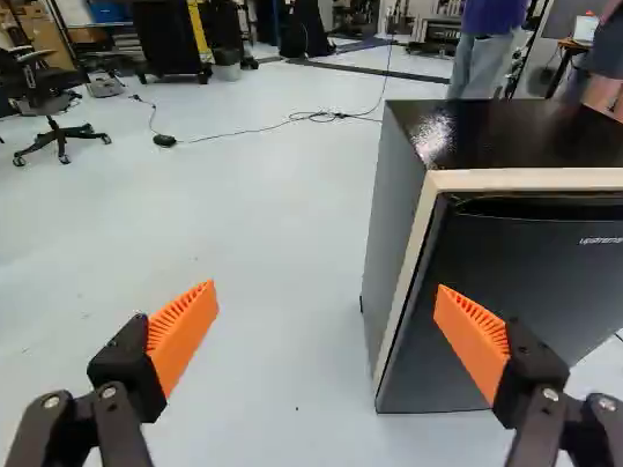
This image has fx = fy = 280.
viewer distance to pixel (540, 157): 1.3 feet
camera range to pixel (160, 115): 9.4 feet
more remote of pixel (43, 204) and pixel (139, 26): pixel (139, 26)
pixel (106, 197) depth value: 5.7 feet
